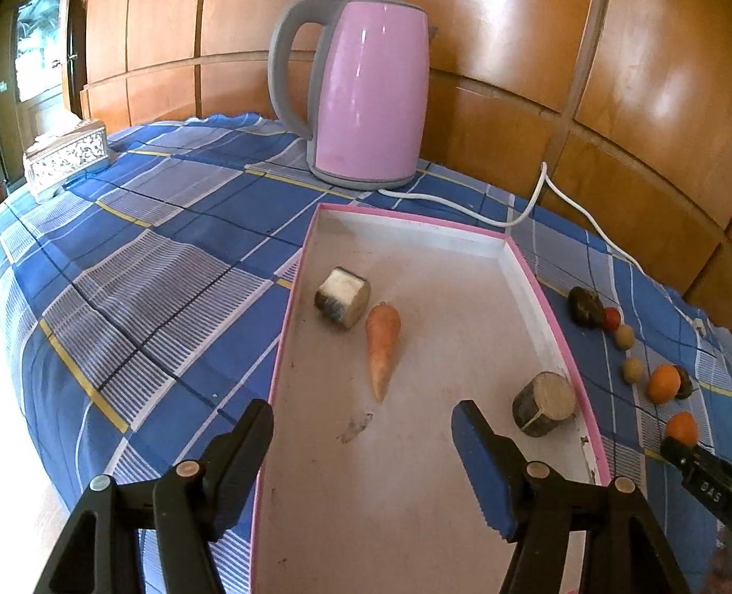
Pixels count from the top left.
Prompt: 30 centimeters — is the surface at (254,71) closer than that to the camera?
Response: No

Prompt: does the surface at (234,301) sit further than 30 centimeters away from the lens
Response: No

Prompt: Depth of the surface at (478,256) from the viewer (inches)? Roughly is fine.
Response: Around 12 inches

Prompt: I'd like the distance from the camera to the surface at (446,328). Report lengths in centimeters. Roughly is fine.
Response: Around 22 centimeters

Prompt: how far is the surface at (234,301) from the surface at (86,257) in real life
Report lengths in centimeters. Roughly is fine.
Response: Around 19 centimeters

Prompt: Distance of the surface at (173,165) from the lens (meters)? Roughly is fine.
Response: Around 0.40 meters

